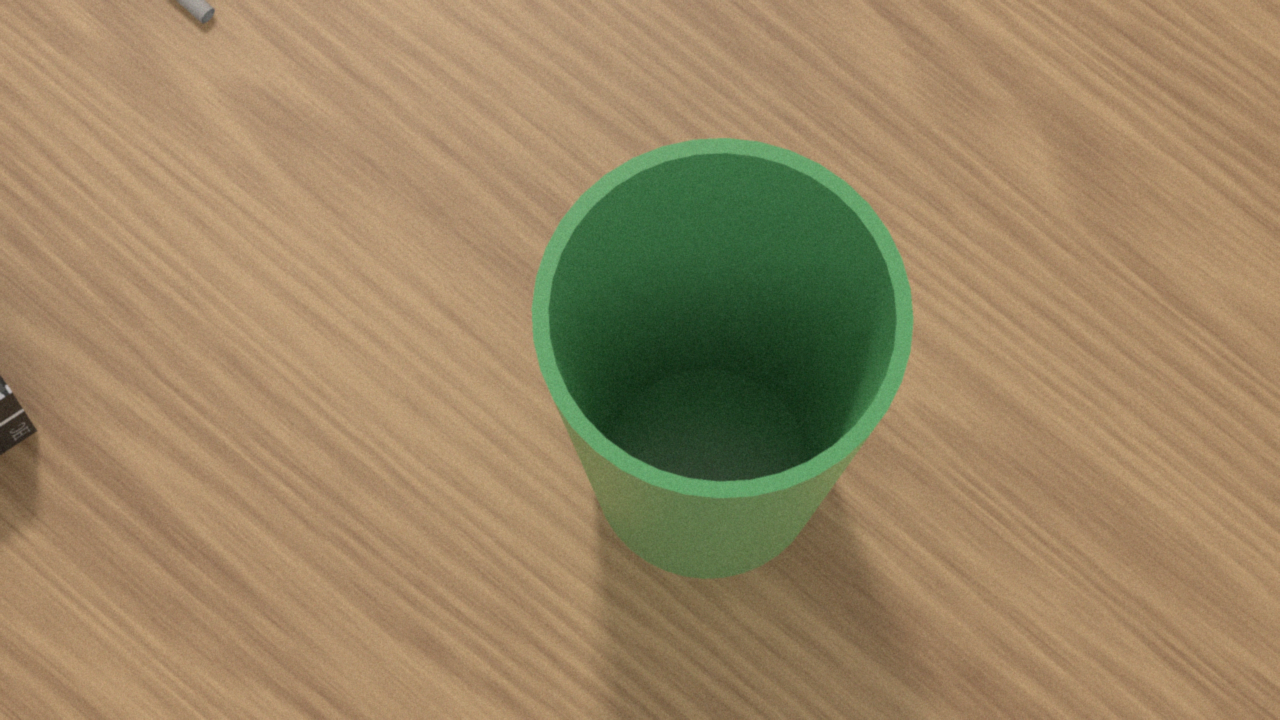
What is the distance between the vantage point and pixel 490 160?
62.3cm

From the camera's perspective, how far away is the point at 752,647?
0.589 meters

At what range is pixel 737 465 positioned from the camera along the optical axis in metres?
0.597

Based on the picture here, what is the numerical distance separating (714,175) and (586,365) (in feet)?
0.172

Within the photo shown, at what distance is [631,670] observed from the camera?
587 mm

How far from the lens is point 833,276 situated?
540 millimetres

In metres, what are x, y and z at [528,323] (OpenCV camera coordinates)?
(-0.024, -0.008, 0.611)

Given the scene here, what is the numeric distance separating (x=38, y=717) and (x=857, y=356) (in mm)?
184

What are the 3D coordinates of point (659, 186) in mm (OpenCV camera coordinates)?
(4, -32, 525)

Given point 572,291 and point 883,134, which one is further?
point 883,134

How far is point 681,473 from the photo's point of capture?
596 mm

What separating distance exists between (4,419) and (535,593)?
114mm

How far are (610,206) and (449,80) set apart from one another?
0.119m

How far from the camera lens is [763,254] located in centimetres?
55.1

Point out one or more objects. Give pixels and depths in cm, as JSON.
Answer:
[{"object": "cup", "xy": [719, 345], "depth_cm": 59.2}]

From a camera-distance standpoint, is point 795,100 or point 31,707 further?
point 795,100

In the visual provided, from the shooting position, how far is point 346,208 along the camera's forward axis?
0.619m
